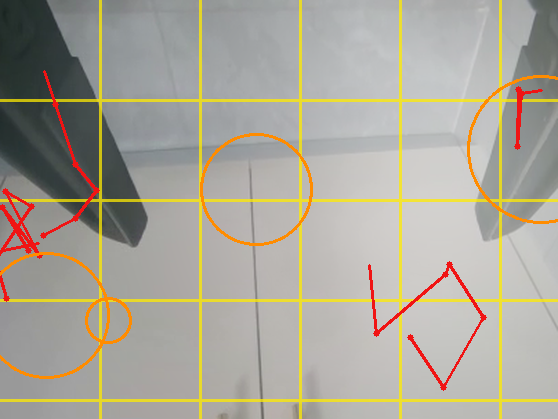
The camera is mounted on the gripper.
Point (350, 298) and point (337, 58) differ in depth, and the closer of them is point (350, 298).
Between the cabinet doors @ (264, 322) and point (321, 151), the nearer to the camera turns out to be the cabinet doors @ (264, 322).
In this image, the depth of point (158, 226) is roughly 73.3 centimetres.
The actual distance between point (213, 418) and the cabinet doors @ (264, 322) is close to 13.1 centimetres.
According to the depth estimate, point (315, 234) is 69.8 centimetres from the camera.
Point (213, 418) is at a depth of 52.4 centimetres.
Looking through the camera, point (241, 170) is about 80.9 centimetres away.
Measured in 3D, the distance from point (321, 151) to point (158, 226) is 35.0 centimetres.
